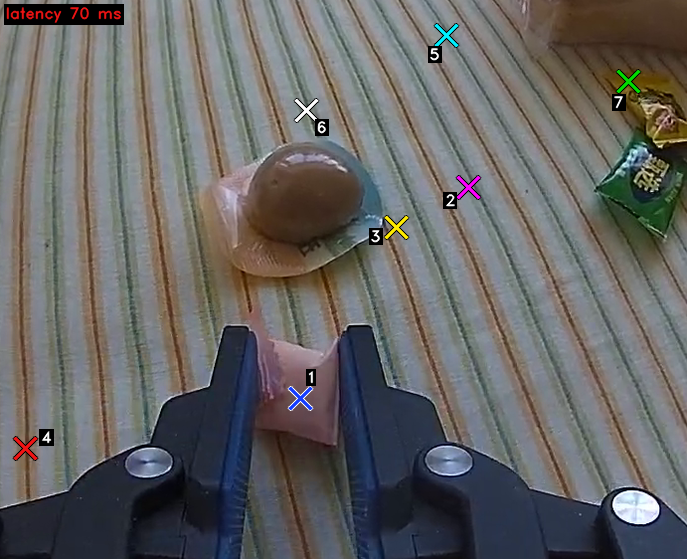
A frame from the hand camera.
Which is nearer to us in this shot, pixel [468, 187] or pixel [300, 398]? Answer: Pixel [300, 398]
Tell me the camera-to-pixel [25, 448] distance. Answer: 11.8 centimetres
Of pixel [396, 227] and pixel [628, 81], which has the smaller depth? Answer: Pixel [396, 227]
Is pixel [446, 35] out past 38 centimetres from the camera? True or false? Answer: False
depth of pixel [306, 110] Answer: 17.6 centimetres
